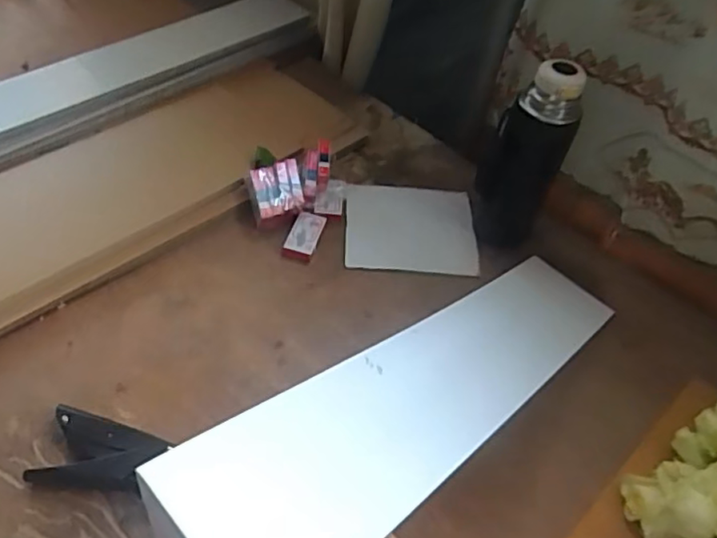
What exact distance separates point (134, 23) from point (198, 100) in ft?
0.914

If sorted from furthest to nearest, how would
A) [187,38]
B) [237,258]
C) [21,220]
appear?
[187,38] → [21,220] → [237,258]

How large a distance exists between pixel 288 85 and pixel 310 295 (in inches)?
15.25

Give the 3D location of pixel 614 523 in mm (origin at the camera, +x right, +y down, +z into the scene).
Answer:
(241, 239, 606)

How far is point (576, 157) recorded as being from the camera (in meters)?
0.842

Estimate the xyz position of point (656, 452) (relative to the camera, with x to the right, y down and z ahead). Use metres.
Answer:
(0.303, 0.185, 0.648)

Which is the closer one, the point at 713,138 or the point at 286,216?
the point at 713,138

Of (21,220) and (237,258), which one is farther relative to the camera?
(21,220)

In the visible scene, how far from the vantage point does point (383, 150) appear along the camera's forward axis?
927 millimetres

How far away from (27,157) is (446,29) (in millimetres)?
642

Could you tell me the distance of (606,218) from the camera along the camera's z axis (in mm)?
853

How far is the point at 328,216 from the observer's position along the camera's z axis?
815 millimetres

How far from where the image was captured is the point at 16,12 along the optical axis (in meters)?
1.059

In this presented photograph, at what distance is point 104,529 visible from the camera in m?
0.552

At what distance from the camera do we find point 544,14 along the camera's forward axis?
0.769m

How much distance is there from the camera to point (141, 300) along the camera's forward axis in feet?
2.349

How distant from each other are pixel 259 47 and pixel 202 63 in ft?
0.393

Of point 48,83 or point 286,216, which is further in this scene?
point 48,83

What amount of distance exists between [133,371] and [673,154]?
651 mm

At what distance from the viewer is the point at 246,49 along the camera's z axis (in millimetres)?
1033

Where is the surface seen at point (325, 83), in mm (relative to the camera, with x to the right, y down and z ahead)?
(-60, -335, 1080)

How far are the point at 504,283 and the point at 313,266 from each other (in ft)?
0.770

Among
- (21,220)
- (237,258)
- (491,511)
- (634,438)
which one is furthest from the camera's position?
(21,220)
